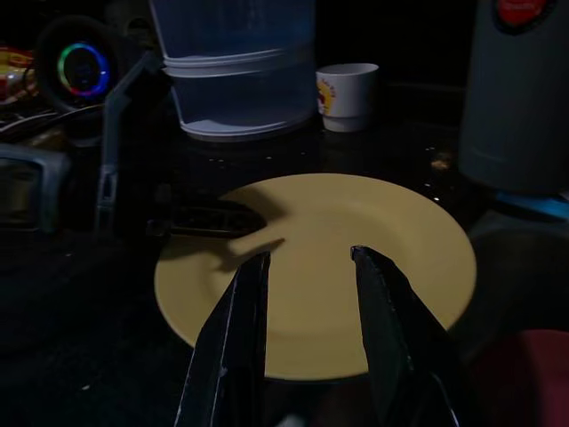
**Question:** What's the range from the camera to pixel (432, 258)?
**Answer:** Close to 23.6 cm.

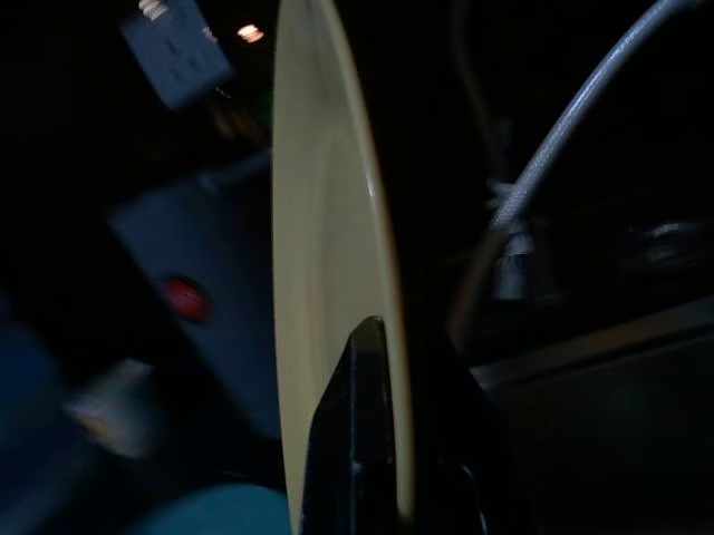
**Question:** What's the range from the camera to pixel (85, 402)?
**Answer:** Close to 51.0 cm.

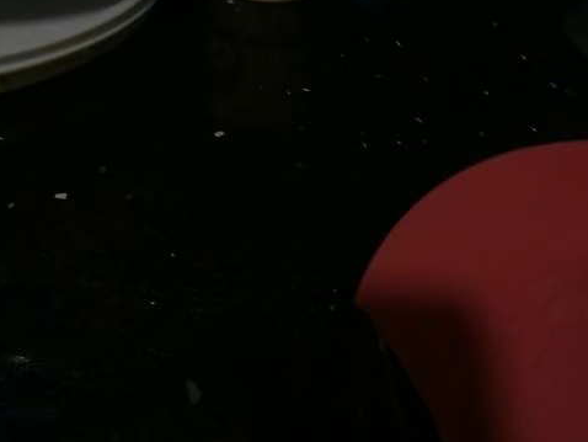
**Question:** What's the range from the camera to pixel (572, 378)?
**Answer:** Close to 12.1 cm.

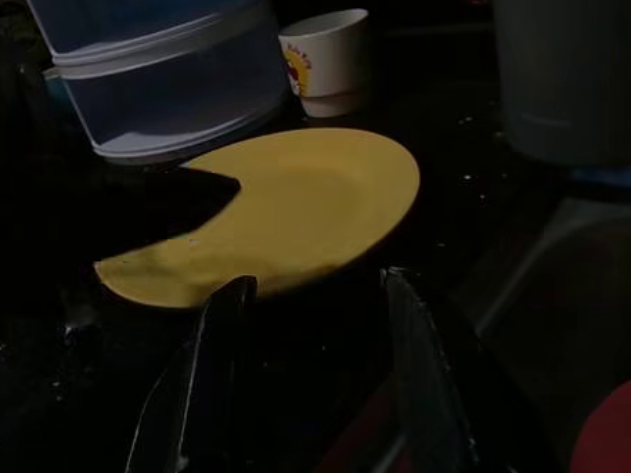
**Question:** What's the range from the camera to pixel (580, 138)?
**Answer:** Close to 33.6 cm.

